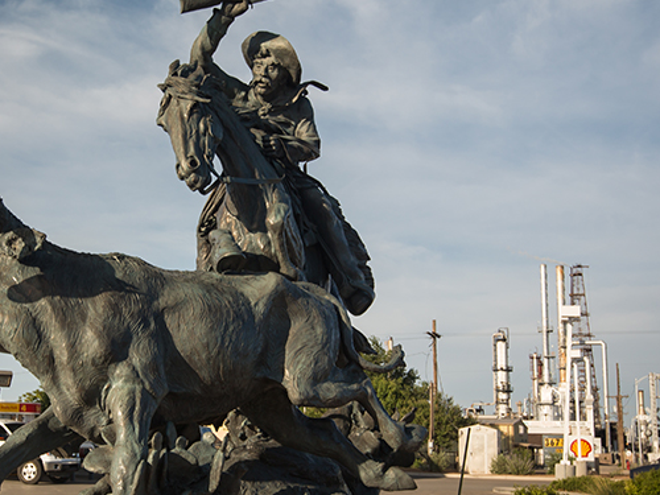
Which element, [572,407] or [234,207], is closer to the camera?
[234,207]

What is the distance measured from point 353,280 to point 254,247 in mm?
1331

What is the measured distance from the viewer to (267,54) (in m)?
7.40

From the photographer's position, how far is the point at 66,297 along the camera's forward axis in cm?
450

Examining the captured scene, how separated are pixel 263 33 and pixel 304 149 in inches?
49.8

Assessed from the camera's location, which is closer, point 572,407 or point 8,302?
point 8,302

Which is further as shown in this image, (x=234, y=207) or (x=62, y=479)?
(x=62, y=479)

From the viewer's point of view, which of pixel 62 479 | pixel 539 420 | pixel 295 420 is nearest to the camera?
pixel 295 420

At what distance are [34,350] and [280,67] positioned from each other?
401 cm

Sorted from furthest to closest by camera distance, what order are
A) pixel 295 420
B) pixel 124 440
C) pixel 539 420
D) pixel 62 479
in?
1. pixel 539 420
2. pixel 62 479
3. pixel 295 420
4. pixel 124 440

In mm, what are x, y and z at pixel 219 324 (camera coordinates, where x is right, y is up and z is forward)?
(-724, -502, 4965)

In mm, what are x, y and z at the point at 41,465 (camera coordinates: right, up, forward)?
(-7238, -5468, 18468)

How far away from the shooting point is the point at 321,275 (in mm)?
7360

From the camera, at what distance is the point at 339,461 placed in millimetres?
5843

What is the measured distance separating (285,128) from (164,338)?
3.09 m

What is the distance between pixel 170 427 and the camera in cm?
475

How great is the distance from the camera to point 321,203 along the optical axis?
23.9 feet

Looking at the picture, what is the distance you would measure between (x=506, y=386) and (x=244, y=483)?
6807 centimetres

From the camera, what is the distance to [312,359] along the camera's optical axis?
5226 mm

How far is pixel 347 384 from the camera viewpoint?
536cm

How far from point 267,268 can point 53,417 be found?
2197mm

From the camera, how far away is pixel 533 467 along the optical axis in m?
39.3

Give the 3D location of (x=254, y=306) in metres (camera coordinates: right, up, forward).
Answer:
(-0.52, -0.41, 5.20)
